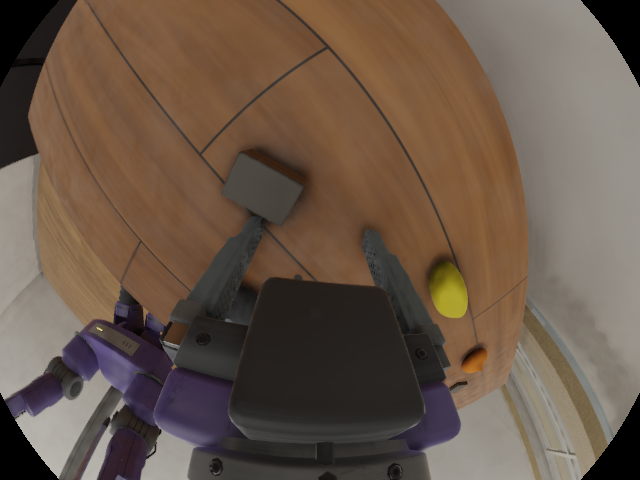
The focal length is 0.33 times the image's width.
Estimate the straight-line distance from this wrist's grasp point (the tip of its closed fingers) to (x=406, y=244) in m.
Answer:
0.09

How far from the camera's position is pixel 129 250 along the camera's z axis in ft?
0.61

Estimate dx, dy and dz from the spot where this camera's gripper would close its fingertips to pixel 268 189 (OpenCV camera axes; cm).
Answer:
(-2.9, -2.7, -3.5)

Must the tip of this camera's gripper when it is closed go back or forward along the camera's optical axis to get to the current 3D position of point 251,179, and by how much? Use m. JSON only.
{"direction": "back", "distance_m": 0.038}

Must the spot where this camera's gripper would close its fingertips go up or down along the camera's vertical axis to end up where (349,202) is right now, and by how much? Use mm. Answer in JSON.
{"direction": "up", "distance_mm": 24}

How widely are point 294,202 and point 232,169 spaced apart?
47 millimetres

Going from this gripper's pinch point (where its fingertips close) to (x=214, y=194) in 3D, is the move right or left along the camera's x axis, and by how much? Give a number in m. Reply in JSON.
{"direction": "left", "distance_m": 0.084}

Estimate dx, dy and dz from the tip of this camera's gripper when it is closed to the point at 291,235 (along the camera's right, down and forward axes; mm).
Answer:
(-19, 2, 12)

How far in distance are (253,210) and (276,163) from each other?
3.8cm

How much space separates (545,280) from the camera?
0.47m

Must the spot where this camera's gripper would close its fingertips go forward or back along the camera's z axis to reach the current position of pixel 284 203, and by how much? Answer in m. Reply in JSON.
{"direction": "back", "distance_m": 0.030}

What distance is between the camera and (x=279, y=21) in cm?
9.7

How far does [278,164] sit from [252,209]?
0.04m

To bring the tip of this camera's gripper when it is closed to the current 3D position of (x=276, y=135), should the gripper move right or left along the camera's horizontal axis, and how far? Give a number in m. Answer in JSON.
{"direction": "left", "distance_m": 0.027}

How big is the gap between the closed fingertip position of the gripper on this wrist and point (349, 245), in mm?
37

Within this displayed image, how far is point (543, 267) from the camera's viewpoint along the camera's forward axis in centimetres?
46.9

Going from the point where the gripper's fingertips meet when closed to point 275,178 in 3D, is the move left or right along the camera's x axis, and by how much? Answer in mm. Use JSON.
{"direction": "left", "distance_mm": 23}

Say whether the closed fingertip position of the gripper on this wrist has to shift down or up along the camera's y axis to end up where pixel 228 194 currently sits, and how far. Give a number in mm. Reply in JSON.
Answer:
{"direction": "up", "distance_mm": 25}

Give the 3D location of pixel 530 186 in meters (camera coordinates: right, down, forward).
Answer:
(0.619, -0.157, 0.395)

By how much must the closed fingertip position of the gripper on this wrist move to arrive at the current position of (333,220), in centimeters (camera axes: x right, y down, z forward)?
(1.6, -1.0, 0.6)
